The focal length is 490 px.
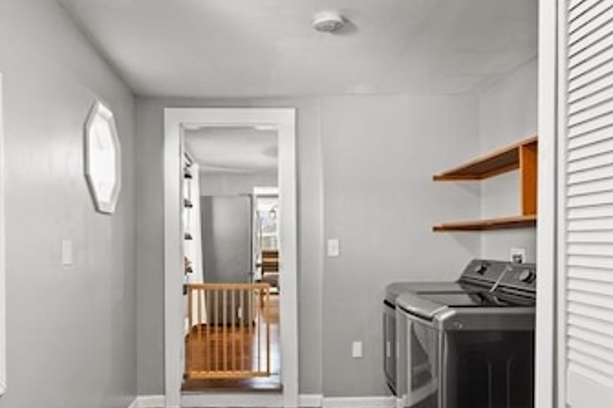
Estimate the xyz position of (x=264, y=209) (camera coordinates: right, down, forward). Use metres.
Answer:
(-0.84, 0.15, 9.38)

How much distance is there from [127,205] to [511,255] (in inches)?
102

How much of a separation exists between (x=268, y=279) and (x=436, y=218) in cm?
537

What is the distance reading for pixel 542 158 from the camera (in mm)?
1442

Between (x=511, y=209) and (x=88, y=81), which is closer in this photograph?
(x=88, y=81)

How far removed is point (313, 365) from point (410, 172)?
5.28ft

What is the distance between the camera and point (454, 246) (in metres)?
3.72

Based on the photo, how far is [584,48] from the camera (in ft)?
4.32

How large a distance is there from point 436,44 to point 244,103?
1481mm

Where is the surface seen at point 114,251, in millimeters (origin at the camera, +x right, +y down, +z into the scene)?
(-1218, 309, 2976)

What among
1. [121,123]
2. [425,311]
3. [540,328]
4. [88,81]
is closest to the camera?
[540,328]

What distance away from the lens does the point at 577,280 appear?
131 centimetres

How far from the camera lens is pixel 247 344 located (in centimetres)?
564

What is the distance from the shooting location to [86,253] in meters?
2.48

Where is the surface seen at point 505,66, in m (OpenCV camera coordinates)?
(1.21, -0.83, 3.23)

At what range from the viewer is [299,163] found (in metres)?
3.69

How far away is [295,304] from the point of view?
11.8 ft

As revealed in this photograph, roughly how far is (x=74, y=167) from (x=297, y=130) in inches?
70.1

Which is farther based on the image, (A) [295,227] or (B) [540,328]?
(A) [295,227]

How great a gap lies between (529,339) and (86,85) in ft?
7.93

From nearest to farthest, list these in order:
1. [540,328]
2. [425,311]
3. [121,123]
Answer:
[540,328] < [425,311] < [121,123]

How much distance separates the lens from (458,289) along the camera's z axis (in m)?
2.75

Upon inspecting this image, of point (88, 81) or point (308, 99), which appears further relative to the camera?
point (308, 99)
